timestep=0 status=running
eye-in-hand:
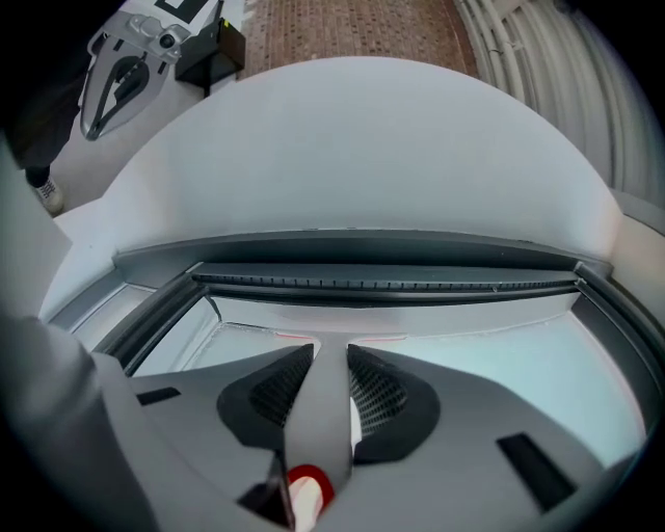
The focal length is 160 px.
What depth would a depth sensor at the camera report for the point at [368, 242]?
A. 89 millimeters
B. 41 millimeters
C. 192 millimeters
C. 192 millimeters
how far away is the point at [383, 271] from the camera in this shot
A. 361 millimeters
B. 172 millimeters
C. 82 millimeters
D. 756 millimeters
B. 172 millimeters
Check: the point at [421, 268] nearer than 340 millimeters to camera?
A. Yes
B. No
A. Yes
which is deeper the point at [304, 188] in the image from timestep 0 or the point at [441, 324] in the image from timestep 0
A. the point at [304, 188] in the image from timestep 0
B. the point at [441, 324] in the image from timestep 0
A. the point at [304, 188] in the image from timestep 0
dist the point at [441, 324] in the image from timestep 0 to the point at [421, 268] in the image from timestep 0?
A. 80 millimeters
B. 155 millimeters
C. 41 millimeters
A. 80 millimeters
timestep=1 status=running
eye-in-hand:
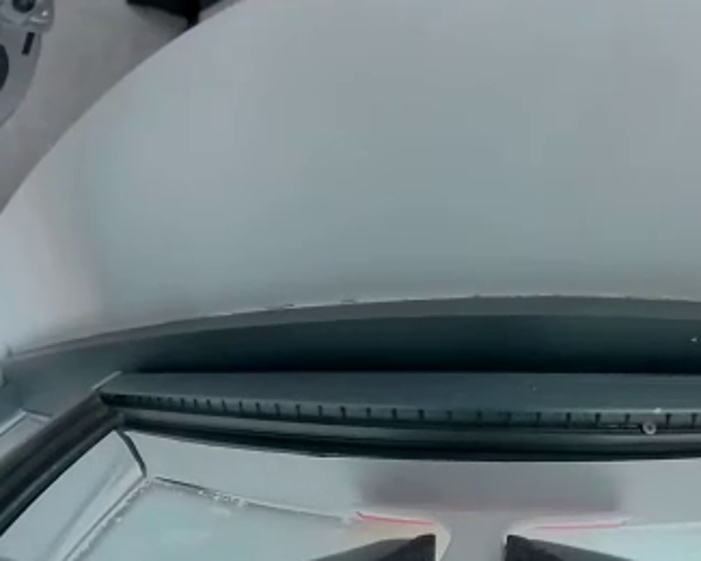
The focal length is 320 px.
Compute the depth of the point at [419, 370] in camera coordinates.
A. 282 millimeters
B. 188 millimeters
B. 188 millimeters
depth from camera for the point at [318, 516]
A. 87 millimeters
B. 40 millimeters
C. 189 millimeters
C. 189 millimeters
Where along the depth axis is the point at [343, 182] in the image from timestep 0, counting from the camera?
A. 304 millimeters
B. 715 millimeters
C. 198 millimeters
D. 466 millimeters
C. 198 millimeters
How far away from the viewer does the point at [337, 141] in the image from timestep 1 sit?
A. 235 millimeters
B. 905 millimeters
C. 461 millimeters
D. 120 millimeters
A. 235 millimeters
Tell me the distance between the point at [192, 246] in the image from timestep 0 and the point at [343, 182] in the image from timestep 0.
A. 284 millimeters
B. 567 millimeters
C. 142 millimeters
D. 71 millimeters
A. 284 millimeters
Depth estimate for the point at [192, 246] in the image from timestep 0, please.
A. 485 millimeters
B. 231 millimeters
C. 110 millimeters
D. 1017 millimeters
B. 231 millimeters
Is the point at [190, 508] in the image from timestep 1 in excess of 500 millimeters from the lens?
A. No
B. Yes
A. No
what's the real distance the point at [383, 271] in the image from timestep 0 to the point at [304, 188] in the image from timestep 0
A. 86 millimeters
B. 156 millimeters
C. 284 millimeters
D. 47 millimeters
B. 156 millimeters
